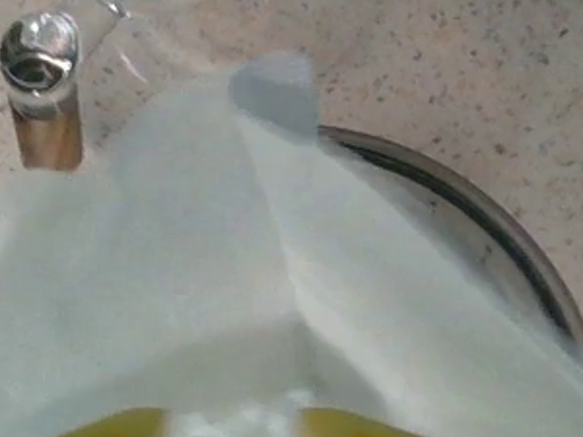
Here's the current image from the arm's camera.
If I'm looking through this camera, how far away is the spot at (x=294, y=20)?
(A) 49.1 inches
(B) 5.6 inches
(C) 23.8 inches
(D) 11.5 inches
(D)
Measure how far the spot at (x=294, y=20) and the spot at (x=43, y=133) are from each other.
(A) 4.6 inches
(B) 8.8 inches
(A)
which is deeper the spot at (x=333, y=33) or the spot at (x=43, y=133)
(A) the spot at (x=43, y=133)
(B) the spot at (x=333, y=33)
(B)
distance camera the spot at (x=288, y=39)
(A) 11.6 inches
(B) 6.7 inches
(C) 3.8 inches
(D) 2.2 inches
(A)
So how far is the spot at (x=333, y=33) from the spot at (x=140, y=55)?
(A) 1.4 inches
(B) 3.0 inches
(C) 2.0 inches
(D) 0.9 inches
(B)
